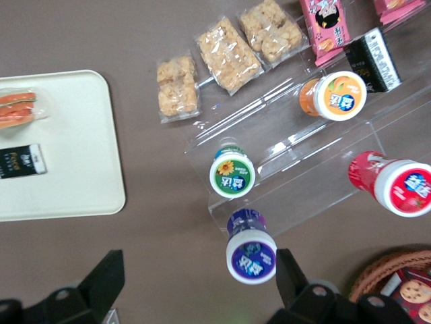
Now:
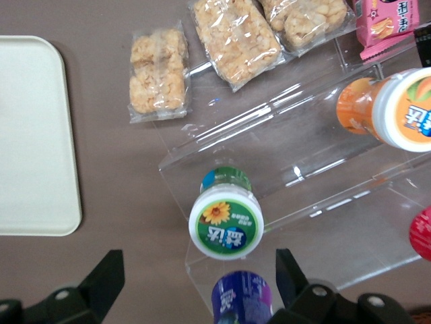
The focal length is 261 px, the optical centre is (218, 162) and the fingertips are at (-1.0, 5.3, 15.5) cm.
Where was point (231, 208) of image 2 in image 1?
[234, 164]
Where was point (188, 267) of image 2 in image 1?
[210, 210]
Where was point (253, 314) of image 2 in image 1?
[253, 225]
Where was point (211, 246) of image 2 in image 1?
[224, 189]
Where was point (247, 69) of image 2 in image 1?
[238, 80]
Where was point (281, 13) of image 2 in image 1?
[258, 40]
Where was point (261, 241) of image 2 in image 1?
[254, 188]
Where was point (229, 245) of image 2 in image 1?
[235, 187]
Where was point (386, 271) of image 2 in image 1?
[338, 201]
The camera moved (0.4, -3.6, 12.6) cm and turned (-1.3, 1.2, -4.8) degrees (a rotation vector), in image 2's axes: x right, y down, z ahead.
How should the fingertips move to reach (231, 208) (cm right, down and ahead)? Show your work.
In image 1: (234, 164)
Lens distortion: small
Corrected for the turn = (234, 164) rotated by (1.3, -1.2, 4.8) degrees = (229, 159)
Shift in y = 159 - 208 = -49 px
Pixels from centre = 159 - 162 = -3 px
Depth = (focal length * move down - pixels from centre * move ahead) / shift = (261 * (-3.6) - (-3) * 12.6) / (-49) = (-939.6 - (-37.8)) / (-49) = -901.8 / (-49) = 18.4 cm
Right of the camera = (x - centre x) * depth / focal length = (231 - 218) * 18.4 / 261 = 0.9 cm
Down from the camera = (y - centre y) * depth / focal length = (208 - 162) * 18.4 / 261 = 3.2 cm
From the fingertips = (right, down, depth) - fingertips = (0.9, 3.2, 18.4) - (-1.0, 5.3, 15.5) = (1.9, -2.1, 2.9) cm
Would the fingertips close on that exact spot? no
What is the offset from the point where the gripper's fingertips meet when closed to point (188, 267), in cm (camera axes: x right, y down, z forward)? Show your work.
In image 1: (210, 210)
Lens distortion: small
Corrected for the turn = (210, 210) rotated by (1.3, -1.2, 4.8) degrees = (201, 203)
Shift in y = 203 - 267 = -64 px
Pixels from centre = 203 - 162 = 41 px
Depth = (focal length * move down - pixels from centre * move ahead) / shift = (261 * (-3.6) - 41 * 12.6) / (-64) = (-939.6 - 516.6) / (-64) = -1456.2 / (-64) = 22.8 cm
Right of the camera ≈ -2.7 cm
Down from the camera ≈ 9.3 cm
From the fingertips = (right, down, depth) - fingertips = (-2.7, 9.3, 22.8) - (-1.0, 5.3, 15.5) = (-1.7, 4.0, 7.3) cm
Would the fingertips close on that exact spot? no
